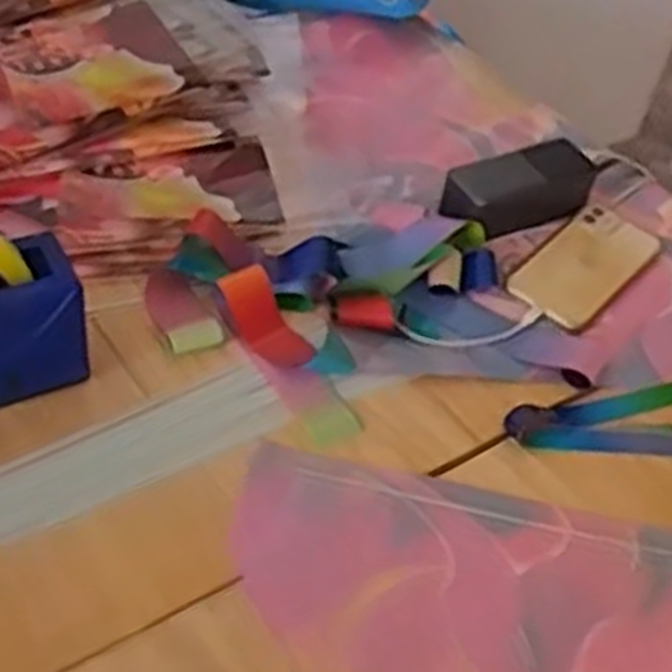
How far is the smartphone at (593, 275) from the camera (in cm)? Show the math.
Edge pixels: (628, 220), (538, 309)
Actual size parallel to the image plane ≈ 10.9 cm
Apparent size = sqrt((628 - 538)^2 + (309 - 220)^2) = 127 px
Focal length ≈ 1130 px
Depth = focal length * actual size / apparent size = 1130 * 10.9 / 127 = 97.0 cm
